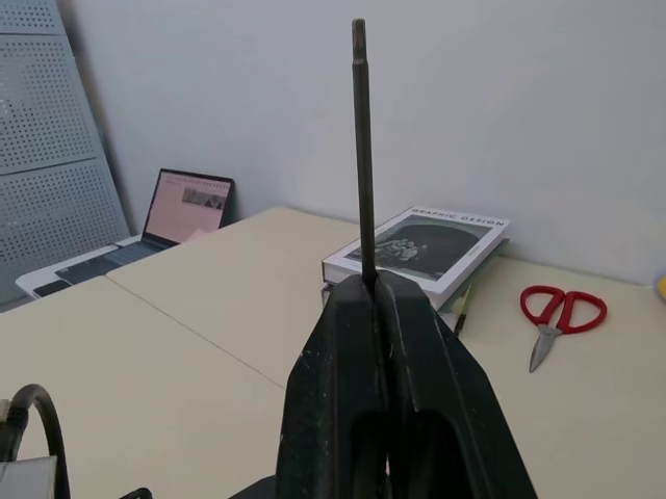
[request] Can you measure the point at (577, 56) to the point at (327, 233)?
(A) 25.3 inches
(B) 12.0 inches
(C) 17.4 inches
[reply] (C)
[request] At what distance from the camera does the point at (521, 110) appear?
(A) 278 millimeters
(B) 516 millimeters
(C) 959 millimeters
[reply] (B)
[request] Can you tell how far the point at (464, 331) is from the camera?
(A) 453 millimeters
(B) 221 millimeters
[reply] (A)
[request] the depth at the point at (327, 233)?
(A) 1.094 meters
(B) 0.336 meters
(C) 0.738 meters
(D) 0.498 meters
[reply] (C)
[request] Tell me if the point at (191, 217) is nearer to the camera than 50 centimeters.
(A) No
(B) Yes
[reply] (A)
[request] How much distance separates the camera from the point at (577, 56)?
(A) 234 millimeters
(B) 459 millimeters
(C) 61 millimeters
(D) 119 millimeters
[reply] (B)
